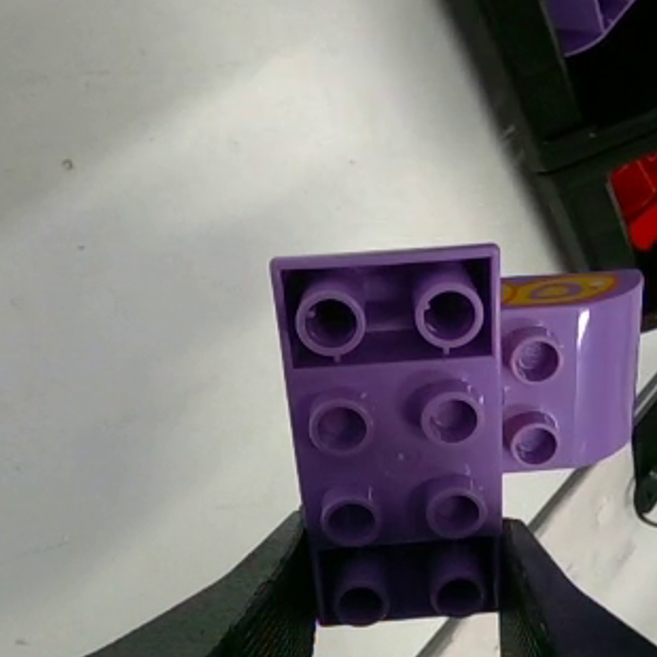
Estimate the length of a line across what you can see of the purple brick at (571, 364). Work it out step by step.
True span ~ 3.3 cm
Edges: (570, 275), (574, 468)
Span in pixels = sqrt((574 - 570)**2 + (468 - 275)**2) = 193 px
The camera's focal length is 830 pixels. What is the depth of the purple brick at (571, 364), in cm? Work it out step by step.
Distance from the camera = focal length * true span / span in pixels = 830 * 3.3 / 193 = 14.2 cm
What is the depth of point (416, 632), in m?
0.416
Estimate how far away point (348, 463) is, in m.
0.123
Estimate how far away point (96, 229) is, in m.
0.239
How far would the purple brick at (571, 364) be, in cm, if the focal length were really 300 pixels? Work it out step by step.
Distance from the camera = focal length * true span / span in pixels = 300 * 3.3 / 193 = 5.1 cm
